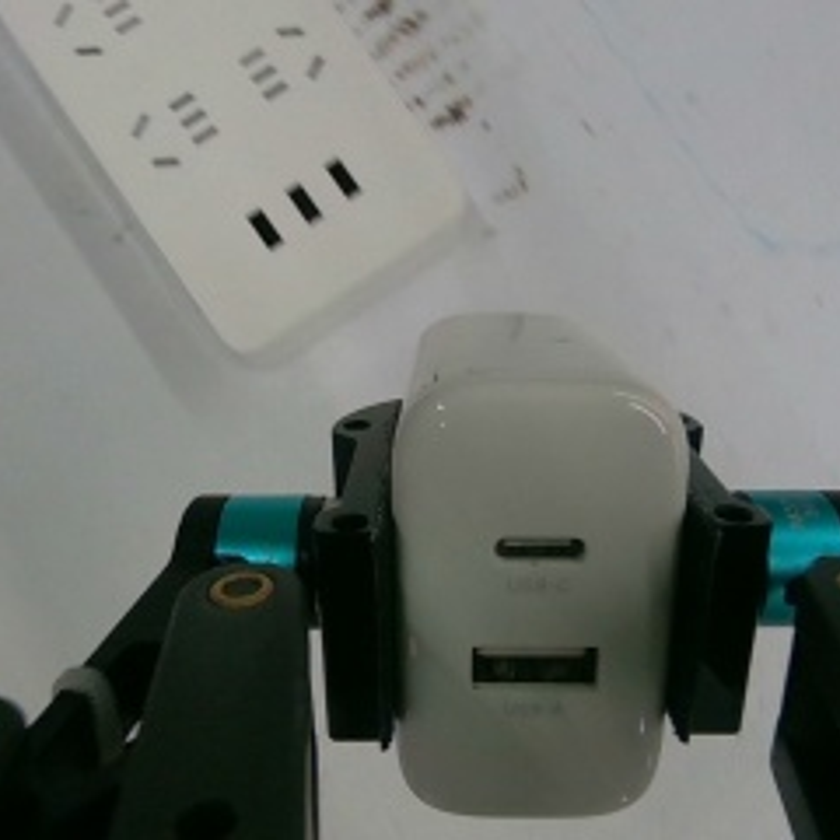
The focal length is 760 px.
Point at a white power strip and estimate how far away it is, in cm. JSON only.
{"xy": [267, 159], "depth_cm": 22.7}
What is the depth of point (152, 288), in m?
0.251
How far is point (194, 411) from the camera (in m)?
0.249
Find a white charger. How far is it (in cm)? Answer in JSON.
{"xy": [540, 446], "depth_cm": 7.8}
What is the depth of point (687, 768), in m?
0.252
